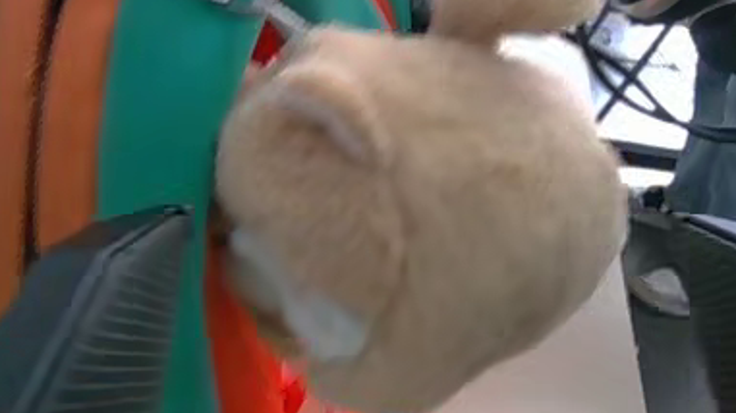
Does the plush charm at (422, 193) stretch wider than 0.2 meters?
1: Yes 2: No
2: No
